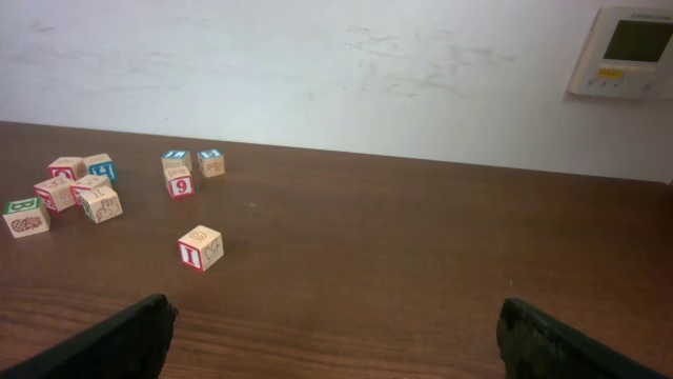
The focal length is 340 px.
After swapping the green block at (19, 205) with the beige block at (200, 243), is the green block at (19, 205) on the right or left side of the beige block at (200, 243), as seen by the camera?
right

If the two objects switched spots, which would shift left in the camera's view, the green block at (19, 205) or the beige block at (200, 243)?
the beige block

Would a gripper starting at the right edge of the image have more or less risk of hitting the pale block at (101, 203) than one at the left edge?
less

